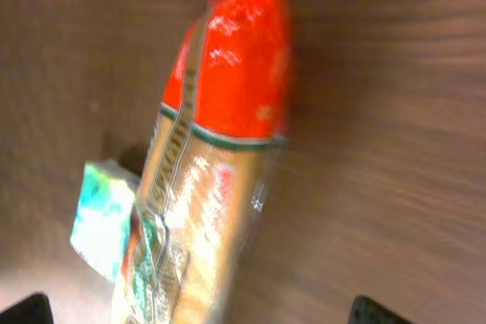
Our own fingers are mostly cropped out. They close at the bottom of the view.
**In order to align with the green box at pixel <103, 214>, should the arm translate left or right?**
left

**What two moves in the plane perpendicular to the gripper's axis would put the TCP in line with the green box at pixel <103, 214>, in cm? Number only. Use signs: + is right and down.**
-7.0, 4.8

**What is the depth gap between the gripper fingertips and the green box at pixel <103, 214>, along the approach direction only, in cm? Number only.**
14.2

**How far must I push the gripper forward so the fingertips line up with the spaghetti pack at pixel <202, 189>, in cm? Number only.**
7.5

